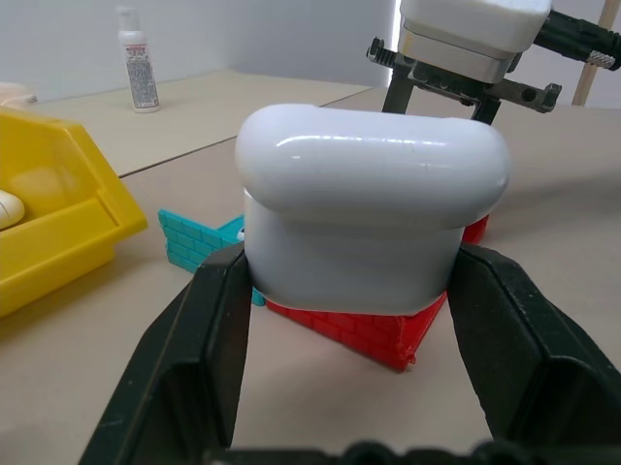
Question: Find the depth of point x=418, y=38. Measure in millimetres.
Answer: 161 millimetres

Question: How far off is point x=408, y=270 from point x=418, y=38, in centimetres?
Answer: 12.2 centimetres

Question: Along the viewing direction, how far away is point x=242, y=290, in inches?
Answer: 3.4 inches

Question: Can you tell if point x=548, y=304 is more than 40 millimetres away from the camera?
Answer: yes

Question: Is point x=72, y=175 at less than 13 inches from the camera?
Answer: yes

